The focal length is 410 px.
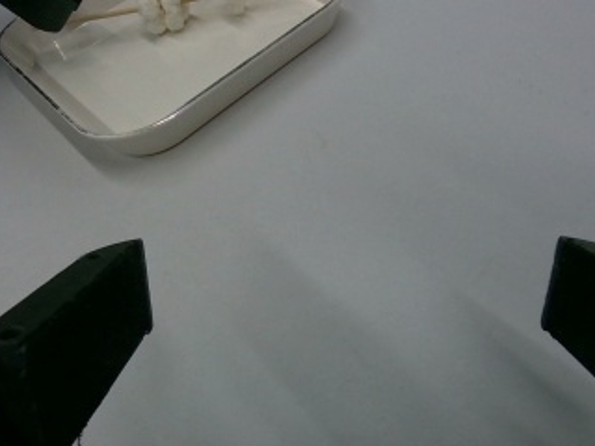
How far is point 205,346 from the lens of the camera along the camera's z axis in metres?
0.124

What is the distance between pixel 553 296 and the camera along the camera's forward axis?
3.33 inches

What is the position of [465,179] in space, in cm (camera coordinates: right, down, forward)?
(6.1, -1.6, 14.4)

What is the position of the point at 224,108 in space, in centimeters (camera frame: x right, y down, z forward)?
(-3.3, -5.1, 18.1)

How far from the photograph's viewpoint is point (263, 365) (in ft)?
0.386

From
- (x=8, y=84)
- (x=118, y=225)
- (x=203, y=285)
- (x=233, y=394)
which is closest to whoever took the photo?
(x=233, y=394)

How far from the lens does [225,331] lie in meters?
0.125

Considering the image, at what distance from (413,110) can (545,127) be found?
50 millimetres

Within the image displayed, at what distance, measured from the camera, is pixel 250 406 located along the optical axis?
0.112 m

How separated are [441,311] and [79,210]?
142 millimetres

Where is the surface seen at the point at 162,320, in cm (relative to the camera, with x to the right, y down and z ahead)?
(-4.3, 3.1, 13.1)

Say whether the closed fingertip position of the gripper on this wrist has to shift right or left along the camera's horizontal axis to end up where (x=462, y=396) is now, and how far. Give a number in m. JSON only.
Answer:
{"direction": "right", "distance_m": 0.032}

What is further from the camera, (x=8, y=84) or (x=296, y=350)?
(x=8, y=84)

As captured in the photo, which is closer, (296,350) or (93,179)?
(296,350)

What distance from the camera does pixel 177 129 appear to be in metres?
0.166

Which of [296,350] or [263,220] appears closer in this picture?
[296,350]

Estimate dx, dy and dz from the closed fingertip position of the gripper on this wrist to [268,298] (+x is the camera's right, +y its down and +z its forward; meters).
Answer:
(-0.021, 0.018, 0.017)

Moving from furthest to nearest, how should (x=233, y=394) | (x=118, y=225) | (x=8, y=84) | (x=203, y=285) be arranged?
1. (x=8, y=84)
2. (x=118, y=225)
3. (x=203, y=285)
4. (x=233, y=394)

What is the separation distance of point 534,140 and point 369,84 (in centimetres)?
7.2

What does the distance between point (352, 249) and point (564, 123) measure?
0.320 feet

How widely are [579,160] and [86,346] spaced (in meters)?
0.160

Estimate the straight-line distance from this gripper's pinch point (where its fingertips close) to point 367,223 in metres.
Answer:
0.030

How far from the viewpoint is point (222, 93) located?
17.2 centimetres

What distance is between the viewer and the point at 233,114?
0.183 metres

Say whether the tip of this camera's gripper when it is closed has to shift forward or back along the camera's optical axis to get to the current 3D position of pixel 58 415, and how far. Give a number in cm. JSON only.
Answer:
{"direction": "back", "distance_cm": 5.1}

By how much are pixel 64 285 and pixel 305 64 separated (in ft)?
0.523

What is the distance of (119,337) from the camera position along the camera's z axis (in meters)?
0.078
